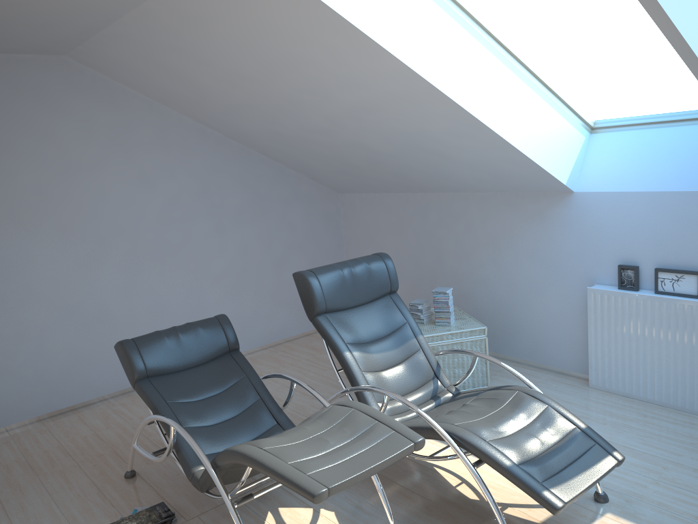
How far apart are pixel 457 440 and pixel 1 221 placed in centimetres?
389

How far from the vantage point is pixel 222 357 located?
3975 millimetres

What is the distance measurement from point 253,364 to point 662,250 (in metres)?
3.73

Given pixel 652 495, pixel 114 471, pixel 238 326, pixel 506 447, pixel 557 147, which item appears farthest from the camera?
pixel 238 326

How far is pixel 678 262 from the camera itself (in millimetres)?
4126

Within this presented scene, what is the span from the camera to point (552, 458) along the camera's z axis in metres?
2.94

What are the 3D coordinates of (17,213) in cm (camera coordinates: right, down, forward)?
(-264, -38, 480)

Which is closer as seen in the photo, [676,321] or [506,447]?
[506,447]

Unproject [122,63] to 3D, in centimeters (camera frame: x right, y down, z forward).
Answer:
(-177, -155, 472)

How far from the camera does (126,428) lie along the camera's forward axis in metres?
4.72

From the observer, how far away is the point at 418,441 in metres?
2.66

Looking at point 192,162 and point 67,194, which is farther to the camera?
point 192,162

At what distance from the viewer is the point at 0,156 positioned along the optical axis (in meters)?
4.70

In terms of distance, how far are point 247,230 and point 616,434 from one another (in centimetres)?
382

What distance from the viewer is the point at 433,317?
5.17 meters

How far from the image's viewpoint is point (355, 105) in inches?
165

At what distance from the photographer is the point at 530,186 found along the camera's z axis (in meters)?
4.79

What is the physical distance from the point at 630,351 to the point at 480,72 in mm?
2269

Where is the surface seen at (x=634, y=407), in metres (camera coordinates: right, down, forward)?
(2.02, 1.03, 4.29)

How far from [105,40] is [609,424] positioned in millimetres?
4429

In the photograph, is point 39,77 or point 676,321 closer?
point 676,321

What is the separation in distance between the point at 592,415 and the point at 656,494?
3.20ft

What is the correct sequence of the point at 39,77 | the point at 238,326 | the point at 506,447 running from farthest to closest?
the point at 238,326, the point at 39,77, the point at 506,447
